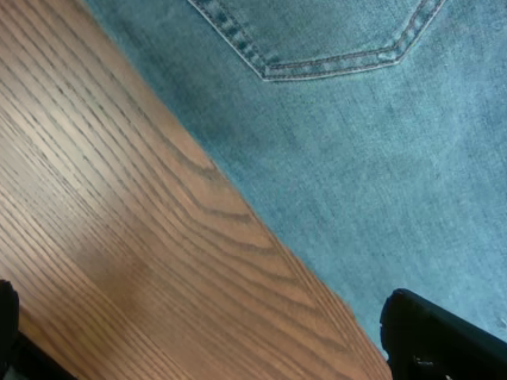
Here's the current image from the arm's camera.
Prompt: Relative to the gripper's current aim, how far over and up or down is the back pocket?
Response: right by 59 mm; up by 56 mm

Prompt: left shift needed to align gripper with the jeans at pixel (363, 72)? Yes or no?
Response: no

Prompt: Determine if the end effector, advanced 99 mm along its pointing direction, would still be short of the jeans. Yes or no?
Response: yes

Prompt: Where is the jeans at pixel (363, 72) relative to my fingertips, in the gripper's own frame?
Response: right by 84 mm; up by 28 mm; forward by 131 mm

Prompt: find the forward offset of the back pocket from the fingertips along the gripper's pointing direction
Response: 132 mm

